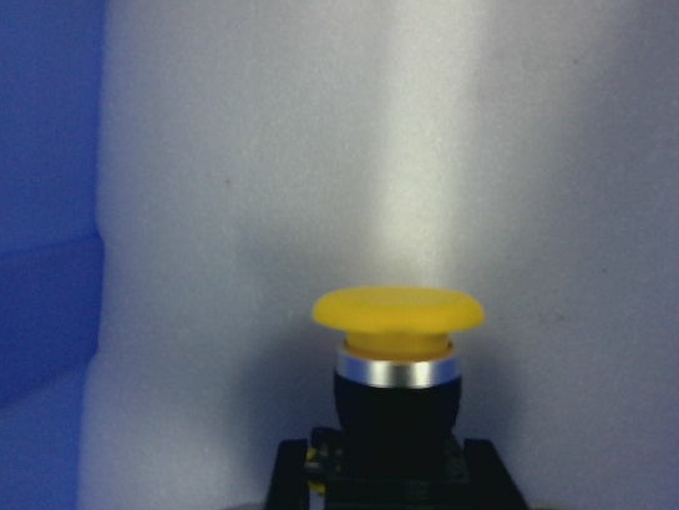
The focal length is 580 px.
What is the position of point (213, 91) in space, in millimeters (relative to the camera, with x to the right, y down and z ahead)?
(-33, -43, 152)

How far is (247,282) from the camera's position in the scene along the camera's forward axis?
0.157 m

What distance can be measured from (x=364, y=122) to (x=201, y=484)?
0.361 feet

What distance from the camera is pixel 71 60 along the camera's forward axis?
134mm

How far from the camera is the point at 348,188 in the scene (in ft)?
0.508

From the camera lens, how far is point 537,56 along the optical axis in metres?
0.151

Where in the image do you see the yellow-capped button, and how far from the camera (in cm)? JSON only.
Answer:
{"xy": [396, 341], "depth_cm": 13.4}

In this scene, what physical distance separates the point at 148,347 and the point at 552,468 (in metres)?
0.118

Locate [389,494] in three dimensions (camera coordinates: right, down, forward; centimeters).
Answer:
(1.1, 5.3, 12.7)

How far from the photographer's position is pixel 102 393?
0.528 feet

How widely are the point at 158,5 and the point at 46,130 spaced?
4.7cm

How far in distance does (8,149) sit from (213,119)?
5.2cm

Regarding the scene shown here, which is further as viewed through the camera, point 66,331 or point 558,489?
point 558,489

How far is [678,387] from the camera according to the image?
6.24 inches

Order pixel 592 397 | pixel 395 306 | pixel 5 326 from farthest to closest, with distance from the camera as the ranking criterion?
1. pixel 592 397
2. pixel 395 306
3. pixel 5 326

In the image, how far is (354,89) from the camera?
0.152m

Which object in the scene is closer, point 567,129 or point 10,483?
point 10,483

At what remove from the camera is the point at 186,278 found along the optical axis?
157 millimetres
